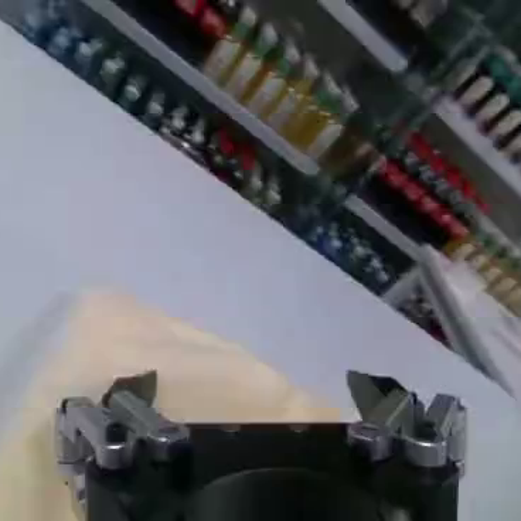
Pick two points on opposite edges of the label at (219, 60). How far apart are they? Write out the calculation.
Actual size: about 10.9 cm
Edges: (209, 77), (233, 40)
Size in the image = sqrt((233 - 209)^2 + (77 - 40)^2) = 44 px
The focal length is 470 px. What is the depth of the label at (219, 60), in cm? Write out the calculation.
Distance from the camera = focal length * actual size / size in the image = 470 * 10.9 / 44 = 116.4 cm
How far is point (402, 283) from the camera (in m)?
1.34
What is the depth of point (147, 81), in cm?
139.2
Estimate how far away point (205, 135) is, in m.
1.40
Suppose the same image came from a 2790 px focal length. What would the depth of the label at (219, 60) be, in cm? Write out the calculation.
Distance from the camera = focal length * actual size / size in the image = 2790 * 10.9 / 44 = 691.2 cm
